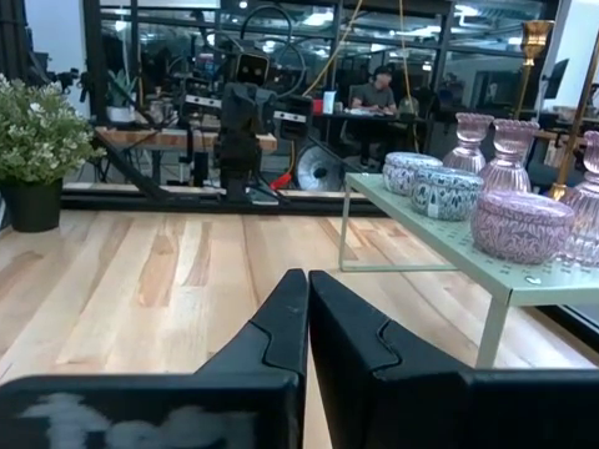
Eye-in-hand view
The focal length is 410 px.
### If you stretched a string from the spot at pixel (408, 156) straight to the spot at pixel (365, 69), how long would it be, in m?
Looks like 3.783 meters.

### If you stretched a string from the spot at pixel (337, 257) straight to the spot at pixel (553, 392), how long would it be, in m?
Looks like 0.588 meters.

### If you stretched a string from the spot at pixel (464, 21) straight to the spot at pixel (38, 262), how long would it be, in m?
Looks like 4.401 meters.

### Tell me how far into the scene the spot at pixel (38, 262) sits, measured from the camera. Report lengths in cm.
51.1 centimeters.

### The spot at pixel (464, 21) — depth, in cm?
393.8 centimeters, roughly.

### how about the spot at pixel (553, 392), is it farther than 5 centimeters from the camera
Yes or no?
no

